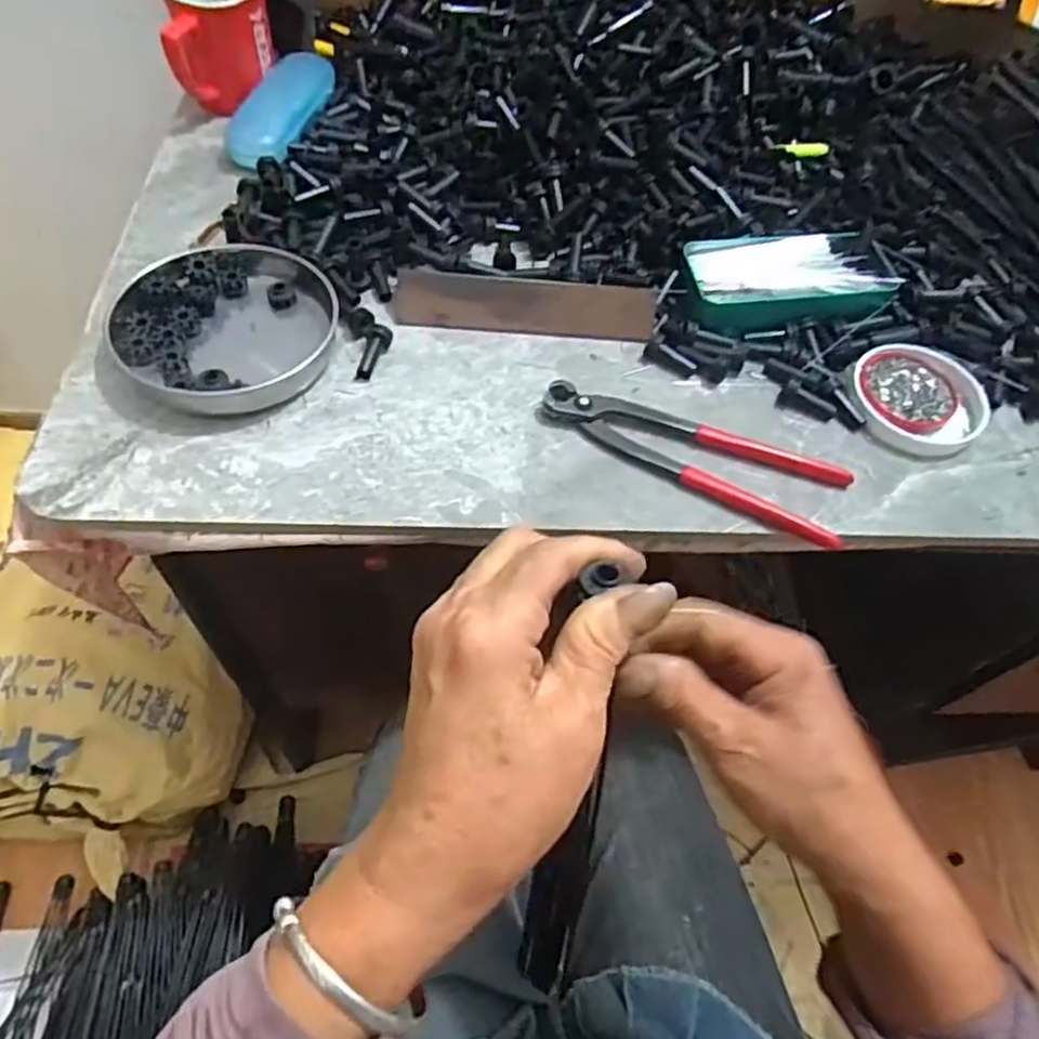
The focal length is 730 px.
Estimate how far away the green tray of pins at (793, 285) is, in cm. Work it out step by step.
Edges: (688, 300), (903, 282)
Physical size ≈ 15.6 cm
Apparent size = √((903 − 688)² + (300 − 282)²) = 216 px
Depth = focal length × physical size ÷ apparent size = 730 × 15.6 ÷ 216 = 52.7 cm
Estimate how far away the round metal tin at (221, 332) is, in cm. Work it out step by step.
Edges: (103, 327), (338, 327)
Physical size ≈ 15.4 cm
Apparent size = 338 − 103 = 235 px
Depth = focal length × physical size ÷ apparent size = 730 × 15.4 ÷ 235 = 47.8 cm
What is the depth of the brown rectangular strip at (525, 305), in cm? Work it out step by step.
Edges: (392, 295), (655, 317)
Physical size ≈ 18.4 cm
Apparent size = √((655 − 392)² + (317 − 295)²) = 264 px
Depth = focal length × physical size ÷ apparent size = 730 × 18.4 ÷ 264 = 50.9 cm
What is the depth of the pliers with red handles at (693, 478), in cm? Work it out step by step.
Edges: (547, 388), (845, 488)
Physical size ≈ 19.9 cm
Apparent size = √((845 − 547)² + (488 − 388)²) = 314 px
Depth = focal length × physical size ÷ apparent size = 730 × 19.9 ÷ 314 = 46.3 cm
